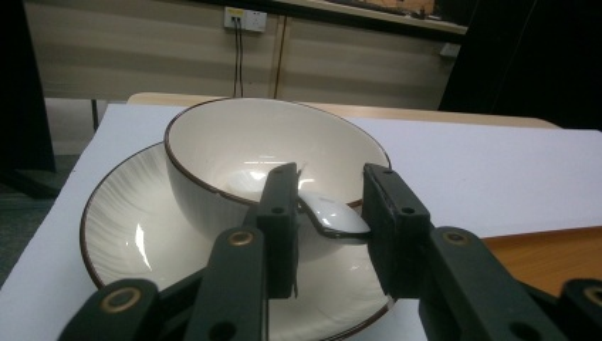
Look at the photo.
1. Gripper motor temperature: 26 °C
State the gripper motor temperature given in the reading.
The gripper motor temperature is 26 °C.
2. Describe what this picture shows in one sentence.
A dark two-fingered gripper reaches toward a spoon in a bowl that sits on a plate on a table.
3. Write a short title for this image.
Gripper at a Table Setting
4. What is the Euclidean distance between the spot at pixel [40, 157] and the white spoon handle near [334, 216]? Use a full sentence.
In the real scene, the spot at pixel [40, 157] and the white spoon handle near [334, 216] are separated by 1255 mm, point to point.
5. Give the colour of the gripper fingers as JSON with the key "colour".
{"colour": "black"}
